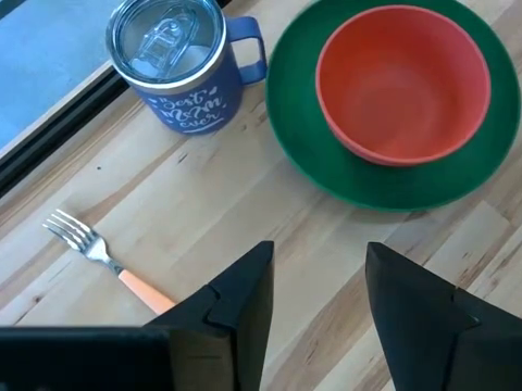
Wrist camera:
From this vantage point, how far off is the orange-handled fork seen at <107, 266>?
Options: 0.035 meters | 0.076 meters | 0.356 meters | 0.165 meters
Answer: 0.356 meters
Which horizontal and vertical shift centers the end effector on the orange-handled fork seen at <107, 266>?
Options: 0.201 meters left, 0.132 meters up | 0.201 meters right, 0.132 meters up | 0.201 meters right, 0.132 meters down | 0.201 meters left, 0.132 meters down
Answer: 0.201 meters left, 0.132 meters down
